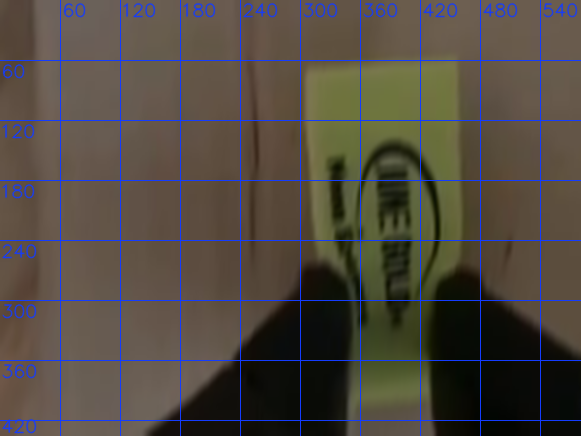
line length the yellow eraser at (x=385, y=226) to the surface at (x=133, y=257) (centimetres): 3.4
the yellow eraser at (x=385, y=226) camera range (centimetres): 10.2
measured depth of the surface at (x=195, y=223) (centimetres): 10.6
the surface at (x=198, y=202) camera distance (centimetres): 10.5
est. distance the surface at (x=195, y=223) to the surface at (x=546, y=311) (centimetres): 5.3
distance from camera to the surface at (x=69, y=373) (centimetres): 11.0
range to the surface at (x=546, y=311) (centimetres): 11.2
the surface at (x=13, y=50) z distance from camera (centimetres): 9.9
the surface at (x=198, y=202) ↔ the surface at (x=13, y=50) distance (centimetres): 3.1
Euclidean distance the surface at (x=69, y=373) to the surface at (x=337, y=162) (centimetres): 4.8
